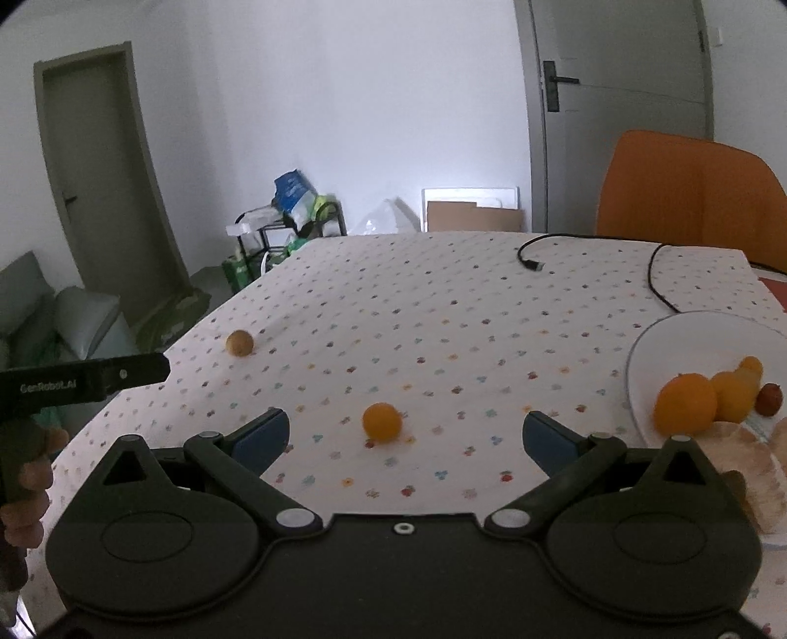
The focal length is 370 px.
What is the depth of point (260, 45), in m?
1.462
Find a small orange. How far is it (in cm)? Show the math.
Position in the image: (382, 421)
Edges: (382, 402), (382, 444)
Apparent size = 444 − 402 = 42 px
Real size ≈ 2.7 cm
Distance from the camera = focal length × real size / apparent size = 370 × 2.7 / 42 = 23.8 cm
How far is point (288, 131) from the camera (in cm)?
173.0
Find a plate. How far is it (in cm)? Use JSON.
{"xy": [689, 329], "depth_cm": 21.9}
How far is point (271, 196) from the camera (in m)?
1.999
